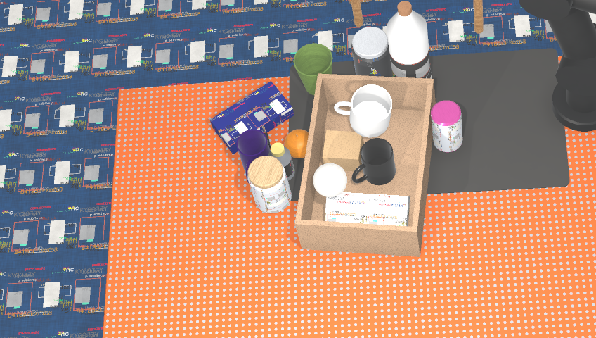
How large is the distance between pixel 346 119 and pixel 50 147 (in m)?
1.49

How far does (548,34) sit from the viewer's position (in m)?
4.49

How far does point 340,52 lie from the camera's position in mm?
4556

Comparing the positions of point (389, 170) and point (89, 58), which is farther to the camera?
point (89, 58)

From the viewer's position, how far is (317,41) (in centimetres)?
458.9

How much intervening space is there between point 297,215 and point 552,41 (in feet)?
5.51

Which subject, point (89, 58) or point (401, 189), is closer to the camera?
point (401, 189)

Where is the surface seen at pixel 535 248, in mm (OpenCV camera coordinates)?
(510, 171, 3103)

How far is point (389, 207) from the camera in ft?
10.24

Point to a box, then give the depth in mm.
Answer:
(252, 115), 3315 mm

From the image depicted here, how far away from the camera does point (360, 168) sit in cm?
316.5

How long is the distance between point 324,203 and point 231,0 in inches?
64.62

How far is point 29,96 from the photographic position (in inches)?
182.19

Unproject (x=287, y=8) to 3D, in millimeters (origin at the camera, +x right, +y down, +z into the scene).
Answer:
(-33, -518, 4668)

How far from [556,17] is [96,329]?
1.85 m

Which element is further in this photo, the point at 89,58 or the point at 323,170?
the point at 89,58

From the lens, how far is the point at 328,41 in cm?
458.2

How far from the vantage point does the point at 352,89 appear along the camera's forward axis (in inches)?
128.68

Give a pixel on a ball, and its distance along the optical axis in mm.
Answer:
(329, 179), 3085 mm
